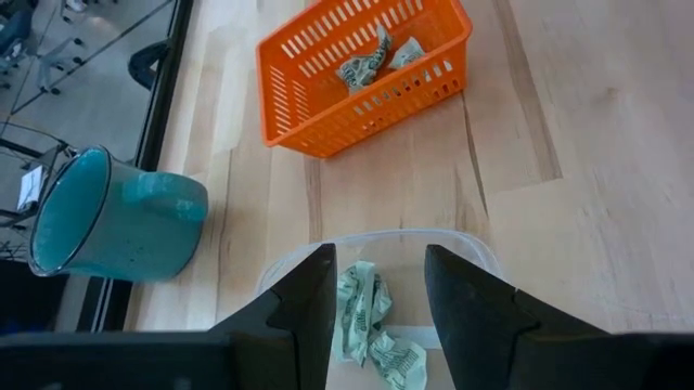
the teal cup at (121, 216) length estimate ... 135 mm
the teal cup at (121, 216) - width ... 92 mm
